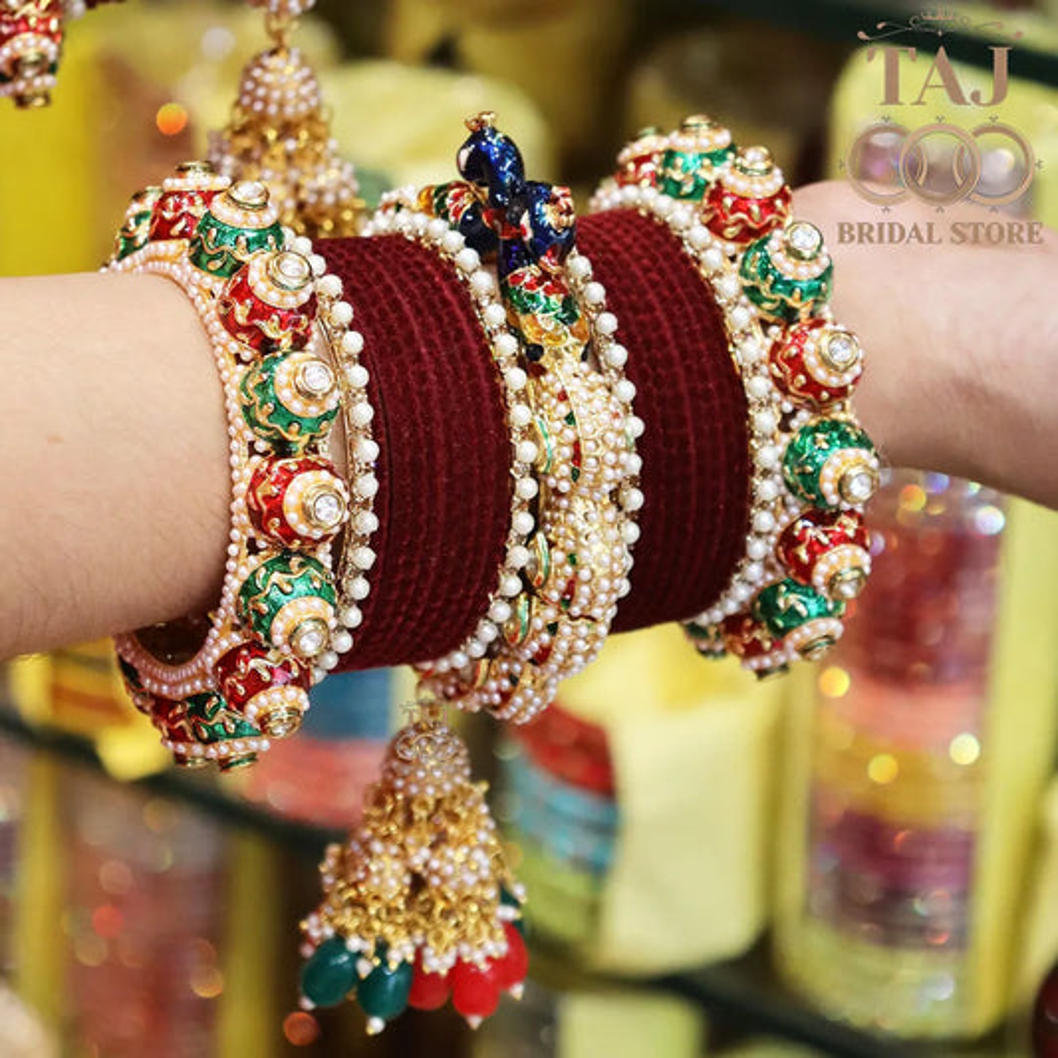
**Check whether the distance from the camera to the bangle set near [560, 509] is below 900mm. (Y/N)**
Y

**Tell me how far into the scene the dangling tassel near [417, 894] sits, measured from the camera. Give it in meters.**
0.394m

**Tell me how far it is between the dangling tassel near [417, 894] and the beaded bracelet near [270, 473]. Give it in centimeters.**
8.0cm

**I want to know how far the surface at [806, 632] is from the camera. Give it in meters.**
0.379m

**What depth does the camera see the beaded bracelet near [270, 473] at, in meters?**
0.342m

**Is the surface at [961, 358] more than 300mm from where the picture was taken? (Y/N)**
Y

